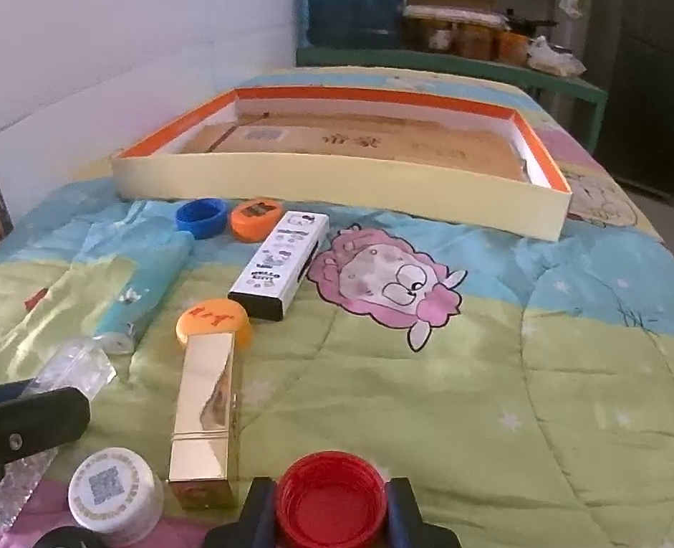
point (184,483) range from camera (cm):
10.6
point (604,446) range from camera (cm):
12.9
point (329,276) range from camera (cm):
21.0
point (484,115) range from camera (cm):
42.0
